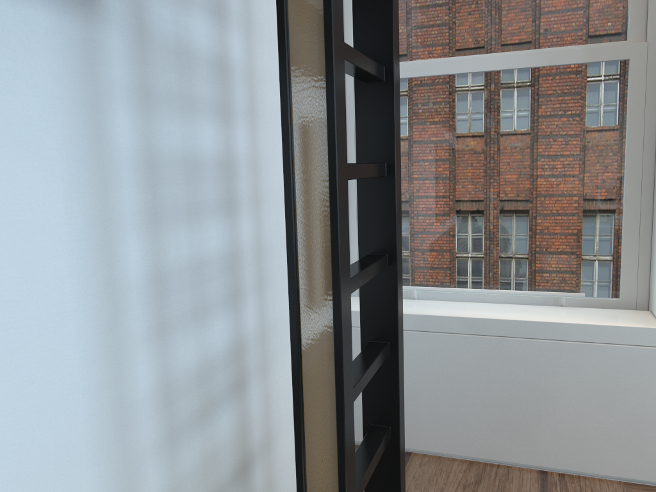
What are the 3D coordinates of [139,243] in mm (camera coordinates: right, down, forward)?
(-462, -6, 1396)

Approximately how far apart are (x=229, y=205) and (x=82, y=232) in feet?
2.07

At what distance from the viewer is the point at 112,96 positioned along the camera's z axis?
4.25ft

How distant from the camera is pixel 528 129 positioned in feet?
8.68

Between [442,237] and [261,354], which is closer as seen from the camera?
[261,354]

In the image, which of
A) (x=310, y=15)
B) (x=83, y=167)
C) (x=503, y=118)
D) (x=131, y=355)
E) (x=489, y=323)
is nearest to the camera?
(x=310, y=15)

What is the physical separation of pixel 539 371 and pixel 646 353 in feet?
1.37

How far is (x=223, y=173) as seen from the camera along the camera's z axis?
177 cm

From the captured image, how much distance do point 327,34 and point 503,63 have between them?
1.78 meters

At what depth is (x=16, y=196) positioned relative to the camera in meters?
1.06

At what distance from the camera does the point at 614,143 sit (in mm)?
2534

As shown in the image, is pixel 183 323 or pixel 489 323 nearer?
pixel 183 323

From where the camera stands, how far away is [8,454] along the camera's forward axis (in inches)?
41.3

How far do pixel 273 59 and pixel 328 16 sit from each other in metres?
1.04

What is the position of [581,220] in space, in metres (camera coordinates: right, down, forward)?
(1.17, -0.12, 2.62)

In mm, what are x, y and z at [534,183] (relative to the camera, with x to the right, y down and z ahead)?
(971, -293, 2669)

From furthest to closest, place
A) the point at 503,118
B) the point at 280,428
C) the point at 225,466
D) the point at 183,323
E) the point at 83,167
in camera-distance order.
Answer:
the point at 503,118
the point at 280,428
the point at 225,466
the point at 183,323
the point at 83,167

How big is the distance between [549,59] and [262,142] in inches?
56.4

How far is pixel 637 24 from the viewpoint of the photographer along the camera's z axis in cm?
247

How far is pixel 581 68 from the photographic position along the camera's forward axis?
254 centimetres

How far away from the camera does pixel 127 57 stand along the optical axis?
1342 millimetres

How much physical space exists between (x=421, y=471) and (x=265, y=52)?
6.18 feet
